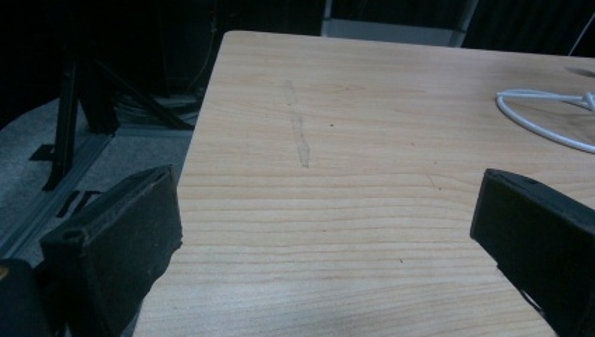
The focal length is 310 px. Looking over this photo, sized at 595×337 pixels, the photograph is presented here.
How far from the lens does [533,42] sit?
1595 mm

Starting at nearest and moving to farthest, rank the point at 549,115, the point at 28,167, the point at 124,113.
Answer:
the point at 549,115 < the point at 28,167 < the point at 124,113

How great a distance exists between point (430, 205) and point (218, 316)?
0.14 m

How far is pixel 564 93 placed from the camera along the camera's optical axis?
39.0cm

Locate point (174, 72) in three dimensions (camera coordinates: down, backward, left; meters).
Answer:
(-0.469, -1.476, 0.598)

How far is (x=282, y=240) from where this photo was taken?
0.16m

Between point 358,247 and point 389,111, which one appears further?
point 389,111

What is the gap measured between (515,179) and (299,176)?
138 mm

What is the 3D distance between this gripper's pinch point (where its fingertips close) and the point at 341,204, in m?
0.08

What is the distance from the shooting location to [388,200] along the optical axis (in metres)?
0.20

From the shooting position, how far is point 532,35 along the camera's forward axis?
158.0 centimetres

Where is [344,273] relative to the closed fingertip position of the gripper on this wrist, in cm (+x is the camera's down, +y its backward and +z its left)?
(4.4, -3.6, -1.3)

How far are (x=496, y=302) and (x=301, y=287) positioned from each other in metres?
0.09

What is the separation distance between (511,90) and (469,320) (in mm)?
322

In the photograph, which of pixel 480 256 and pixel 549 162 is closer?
pixel 480 256

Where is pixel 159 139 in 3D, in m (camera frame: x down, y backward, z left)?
(-0.120, -1.253, 0.571)

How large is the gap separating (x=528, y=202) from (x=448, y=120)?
0.805ft

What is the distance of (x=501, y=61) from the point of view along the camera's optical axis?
478mm

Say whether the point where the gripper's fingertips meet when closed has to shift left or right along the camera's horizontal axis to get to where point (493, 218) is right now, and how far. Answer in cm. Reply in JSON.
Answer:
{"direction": "right", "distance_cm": 4.5}

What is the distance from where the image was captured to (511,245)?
0.256 feet

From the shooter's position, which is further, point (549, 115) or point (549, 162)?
point (549, 115)

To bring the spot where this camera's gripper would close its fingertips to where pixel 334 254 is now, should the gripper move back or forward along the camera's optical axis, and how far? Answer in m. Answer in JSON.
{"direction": "forward", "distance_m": 0.044}

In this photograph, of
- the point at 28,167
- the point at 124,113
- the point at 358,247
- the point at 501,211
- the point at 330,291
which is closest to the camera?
the point at 501,211

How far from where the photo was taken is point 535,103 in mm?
353

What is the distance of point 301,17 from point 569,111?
4.756 ft

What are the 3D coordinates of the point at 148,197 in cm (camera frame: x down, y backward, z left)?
(0.7, -7.4, 3.6)

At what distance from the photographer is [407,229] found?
17.6 cm
